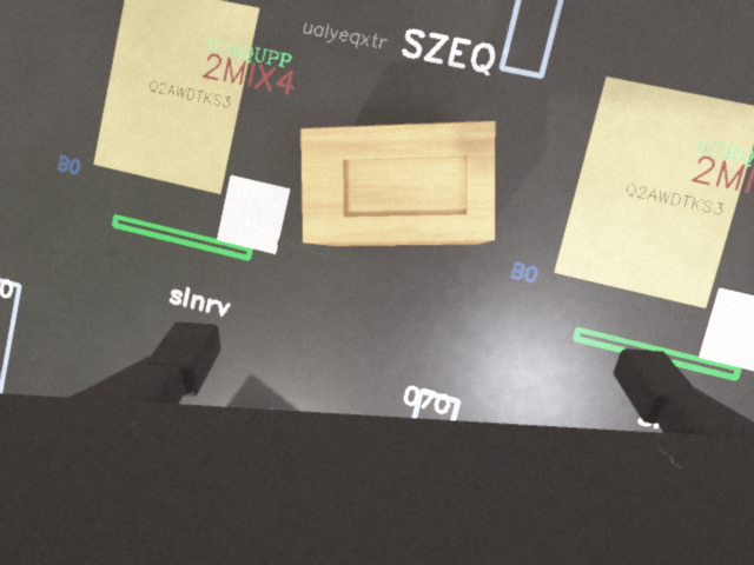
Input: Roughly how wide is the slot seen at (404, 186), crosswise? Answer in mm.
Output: 24
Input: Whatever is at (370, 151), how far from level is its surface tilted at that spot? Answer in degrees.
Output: 0
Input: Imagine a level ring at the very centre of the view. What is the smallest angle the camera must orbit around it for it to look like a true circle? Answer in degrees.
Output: 7
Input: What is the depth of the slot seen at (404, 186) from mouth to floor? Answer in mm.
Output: 4
